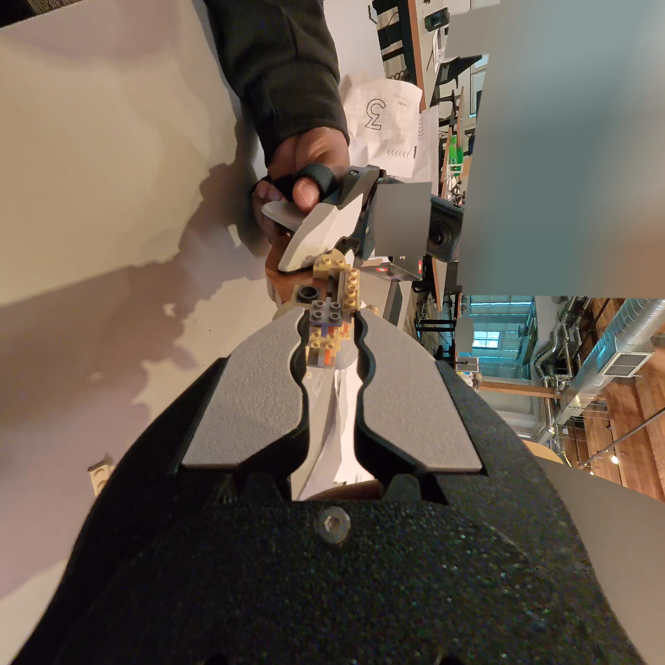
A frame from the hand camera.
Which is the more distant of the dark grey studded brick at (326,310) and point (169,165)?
Point (169,165).
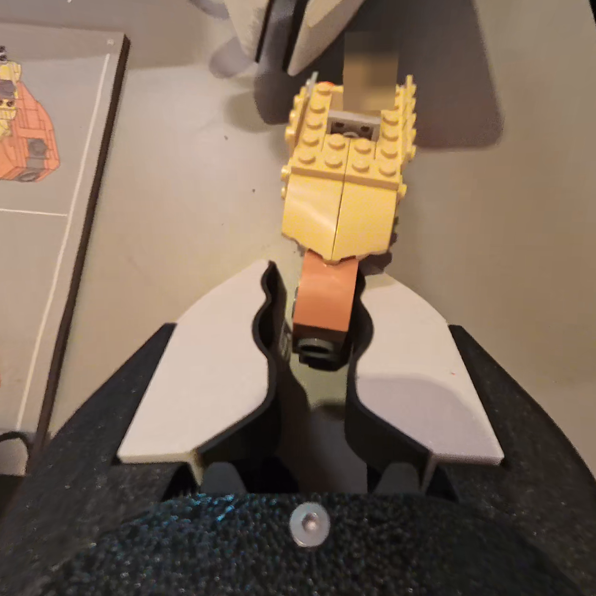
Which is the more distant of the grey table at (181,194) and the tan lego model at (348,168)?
The grey table.
